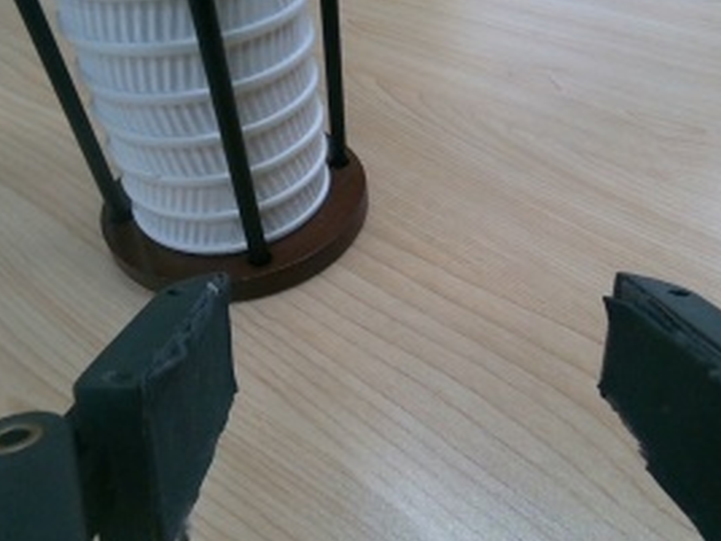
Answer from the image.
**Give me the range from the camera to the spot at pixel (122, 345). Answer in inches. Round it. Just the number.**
3

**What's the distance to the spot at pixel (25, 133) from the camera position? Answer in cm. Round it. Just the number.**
31

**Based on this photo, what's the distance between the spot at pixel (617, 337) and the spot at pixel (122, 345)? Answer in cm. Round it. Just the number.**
8

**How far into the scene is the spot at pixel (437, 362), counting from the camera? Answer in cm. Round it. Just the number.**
19

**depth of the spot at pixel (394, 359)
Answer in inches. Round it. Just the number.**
7

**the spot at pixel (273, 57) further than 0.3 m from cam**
No

